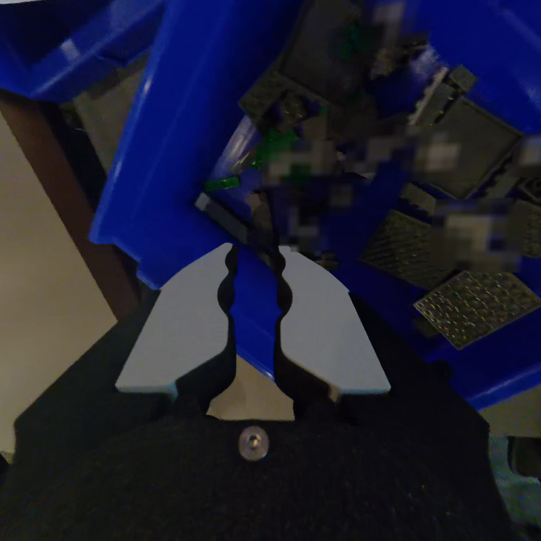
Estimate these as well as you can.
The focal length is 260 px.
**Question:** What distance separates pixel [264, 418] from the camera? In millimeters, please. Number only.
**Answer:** 338

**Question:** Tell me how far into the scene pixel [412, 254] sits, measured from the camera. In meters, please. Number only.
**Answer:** 0.207

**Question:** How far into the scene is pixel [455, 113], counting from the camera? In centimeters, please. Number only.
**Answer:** 16.7

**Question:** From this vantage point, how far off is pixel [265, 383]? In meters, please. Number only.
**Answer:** 0.311

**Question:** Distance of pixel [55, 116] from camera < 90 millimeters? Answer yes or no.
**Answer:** No.

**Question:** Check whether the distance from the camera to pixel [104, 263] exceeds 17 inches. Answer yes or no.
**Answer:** No.

